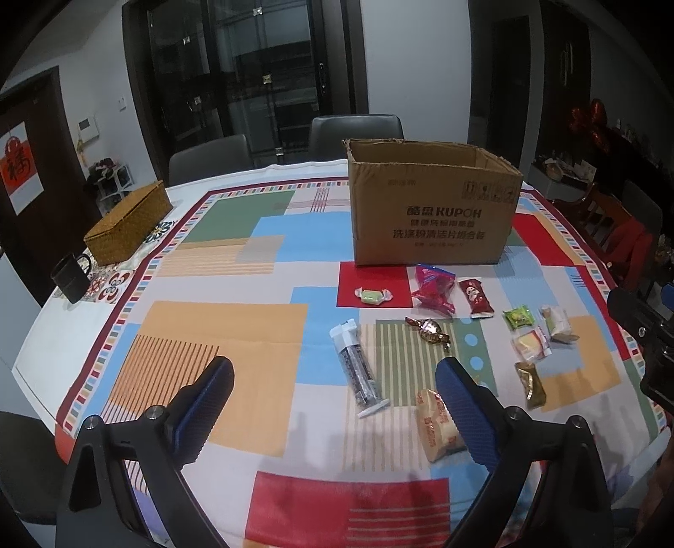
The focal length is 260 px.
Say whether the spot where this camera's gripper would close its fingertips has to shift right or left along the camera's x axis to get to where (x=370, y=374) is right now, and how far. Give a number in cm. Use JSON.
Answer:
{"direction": "right", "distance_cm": 3.6}

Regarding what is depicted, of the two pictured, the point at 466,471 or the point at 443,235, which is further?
the point at 443,235

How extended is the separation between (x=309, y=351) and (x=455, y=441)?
17.8 cm

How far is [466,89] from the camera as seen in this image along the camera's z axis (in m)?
0.974

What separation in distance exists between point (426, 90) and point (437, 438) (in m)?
1.513

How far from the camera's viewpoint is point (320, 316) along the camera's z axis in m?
0.312

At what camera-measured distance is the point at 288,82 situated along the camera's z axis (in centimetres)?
115.5

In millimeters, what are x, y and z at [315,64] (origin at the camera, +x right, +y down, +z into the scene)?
(-103, -1247, 1057)

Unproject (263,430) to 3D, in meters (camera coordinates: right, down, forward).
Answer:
(-0.068, 0.139, 0.217)

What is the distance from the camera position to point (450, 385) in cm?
9.4

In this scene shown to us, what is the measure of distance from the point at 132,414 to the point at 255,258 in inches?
11.87

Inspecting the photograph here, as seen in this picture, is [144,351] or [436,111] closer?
[144,351]

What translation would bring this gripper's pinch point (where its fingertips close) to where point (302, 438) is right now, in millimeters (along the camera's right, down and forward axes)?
(-29, 106, 80)

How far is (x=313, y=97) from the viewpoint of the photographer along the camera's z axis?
122.8 centimetres

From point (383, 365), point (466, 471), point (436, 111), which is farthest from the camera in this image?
point (436, 111)

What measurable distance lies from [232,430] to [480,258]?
38.8 centimetres

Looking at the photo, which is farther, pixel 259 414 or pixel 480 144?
pixel 480 144

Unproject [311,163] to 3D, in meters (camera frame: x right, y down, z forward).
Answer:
(-0.069, -0.375, 0.728)

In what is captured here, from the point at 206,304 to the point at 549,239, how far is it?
640 millimetres

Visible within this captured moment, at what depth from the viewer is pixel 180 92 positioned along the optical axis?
1.173 m

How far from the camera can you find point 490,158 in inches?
12.50

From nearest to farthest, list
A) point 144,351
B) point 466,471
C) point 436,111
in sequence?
point 466,471 < point 144,351 < point 436,111

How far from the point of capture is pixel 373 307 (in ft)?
1.037

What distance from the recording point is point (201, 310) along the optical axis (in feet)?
1.100

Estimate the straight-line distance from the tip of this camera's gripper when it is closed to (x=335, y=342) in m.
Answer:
0.153

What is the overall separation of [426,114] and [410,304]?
134.1cm

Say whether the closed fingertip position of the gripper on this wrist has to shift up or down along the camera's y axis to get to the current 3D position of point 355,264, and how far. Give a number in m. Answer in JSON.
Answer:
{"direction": "up", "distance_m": 0.067}
